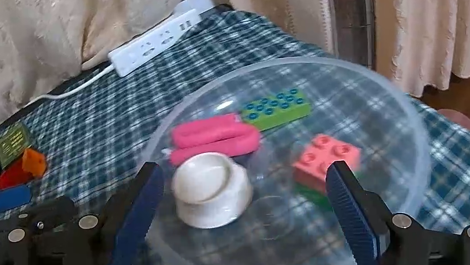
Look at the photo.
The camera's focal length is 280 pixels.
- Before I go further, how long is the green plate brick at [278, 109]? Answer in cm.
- about 6.2 cm
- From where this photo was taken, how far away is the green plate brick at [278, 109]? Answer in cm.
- about 25.6 cm
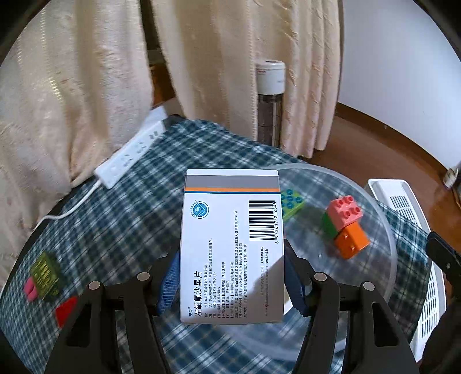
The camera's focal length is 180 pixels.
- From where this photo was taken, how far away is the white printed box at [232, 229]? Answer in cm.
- about 10.5 cm
